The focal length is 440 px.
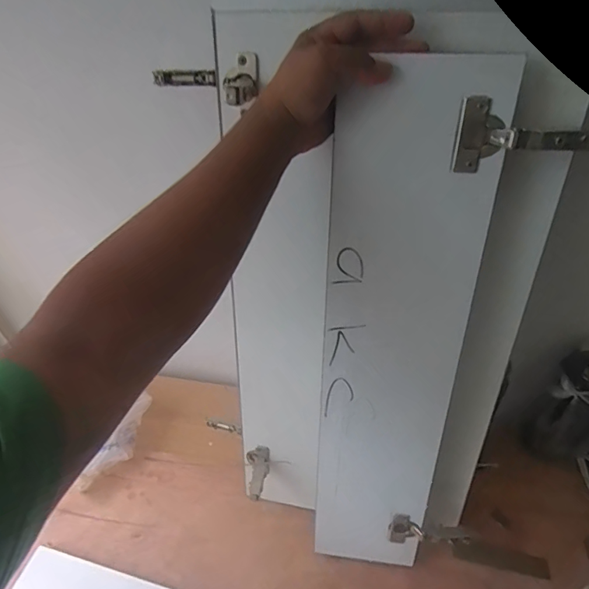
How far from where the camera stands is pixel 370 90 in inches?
14.69

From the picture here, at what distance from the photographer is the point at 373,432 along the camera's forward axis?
1.778 ft

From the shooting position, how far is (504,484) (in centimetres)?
78.8

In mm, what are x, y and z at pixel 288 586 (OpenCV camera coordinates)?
(-8, 446, 672)

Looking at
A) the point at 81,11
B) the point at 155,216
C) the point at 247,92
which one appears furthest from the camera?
the point at 247,92

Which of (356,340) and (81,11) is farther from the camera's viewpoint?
(356,340)

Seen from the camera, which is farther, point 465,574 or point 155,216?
point 465,574

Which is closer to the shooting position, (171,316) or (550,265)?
(171,316)

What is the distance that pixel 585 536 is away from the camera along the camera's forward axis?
2.305ft

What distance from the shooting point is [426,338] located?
18.76 inches

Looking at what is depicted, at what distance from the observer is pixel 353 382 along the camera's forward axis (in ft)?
1.712

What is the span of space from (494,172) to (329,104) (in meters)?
0.160

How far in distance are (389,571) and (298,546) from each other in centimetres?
14.6

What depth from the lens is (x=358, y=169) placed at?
41.0 cm

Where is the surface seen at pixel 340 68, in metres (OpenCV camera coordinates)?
(0.037, -0.181, 0.353)

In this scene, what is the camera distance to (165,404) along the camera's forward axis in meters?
0.892

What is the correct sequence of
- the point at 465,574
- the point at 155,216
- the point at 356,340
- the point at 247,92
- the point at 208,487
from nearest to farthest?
1. the point at 155,216
2. the point at 247,92
3. the point at 356,340
4. the point at 465,574
5. the point at 208,487

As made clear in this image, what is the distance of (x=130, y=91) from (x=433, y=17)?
1.019ft

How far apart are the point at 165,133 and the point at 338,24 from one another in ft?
1.091

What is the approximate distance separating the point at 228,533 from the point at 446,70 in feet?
2.385

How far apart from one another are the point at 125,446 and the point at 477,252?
27.54 inches

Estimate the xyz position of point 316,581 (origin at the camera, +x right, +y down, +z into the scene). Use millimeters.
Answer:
(35, 441, 676)

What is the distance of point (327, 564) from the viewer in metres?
0.688
